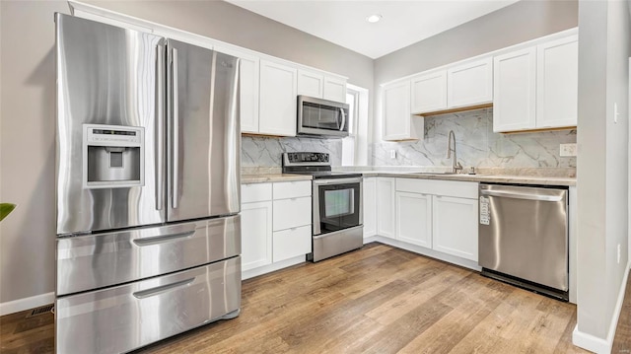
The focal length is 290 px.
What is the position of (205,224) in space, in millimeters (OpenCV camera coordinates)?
(-689, 297, 1812)

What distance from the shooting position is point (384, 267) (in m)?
2.87

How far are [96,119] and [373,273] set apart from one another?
2401 mm

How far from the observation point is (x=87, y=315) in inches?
56.4

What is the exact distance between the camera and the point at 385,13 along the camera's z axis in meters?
3.14

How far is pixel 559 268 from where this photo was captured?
2.16 metres

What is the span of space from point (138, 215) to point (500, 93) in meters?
3.20

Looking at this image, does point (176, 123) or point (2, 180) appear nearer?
point (176, 123)

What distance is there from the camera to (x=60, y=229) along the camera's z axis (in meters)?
1.39

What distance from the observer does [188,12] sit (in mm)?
2727

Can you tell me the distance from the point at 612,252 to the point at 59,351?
314cm

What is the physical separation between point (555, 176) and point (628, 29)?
51.1 inches

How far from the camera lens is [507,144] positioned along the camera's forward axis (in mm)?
3041

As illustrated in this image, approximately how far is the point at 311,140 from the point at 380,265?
5.75ft

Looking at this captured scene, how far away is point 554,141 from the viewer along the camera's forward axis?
2.72 metres

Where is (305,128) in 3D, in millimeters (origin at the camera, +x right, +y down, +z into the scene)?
(-115, -538, 3217)

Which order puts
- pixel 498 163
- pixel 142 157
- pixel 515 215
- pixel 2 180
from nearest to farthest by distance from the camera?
pixel 142 157, pixel 2 180, pixel 515 215, pixel 498 163

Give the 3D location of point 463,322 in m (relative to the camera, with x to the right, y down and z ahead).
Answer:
(0.97, 0.95, 1.88)

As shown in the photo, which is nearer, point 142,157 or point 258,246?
point 142,157

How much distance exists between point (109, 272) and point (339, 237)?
219 cm

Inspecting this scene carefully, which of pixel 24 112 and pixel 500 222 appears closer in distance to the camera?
pixel 24 112

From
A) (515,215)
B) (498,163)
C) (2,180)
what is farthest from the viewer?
(498,163)

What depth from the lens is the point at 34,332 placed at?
1.77 meters
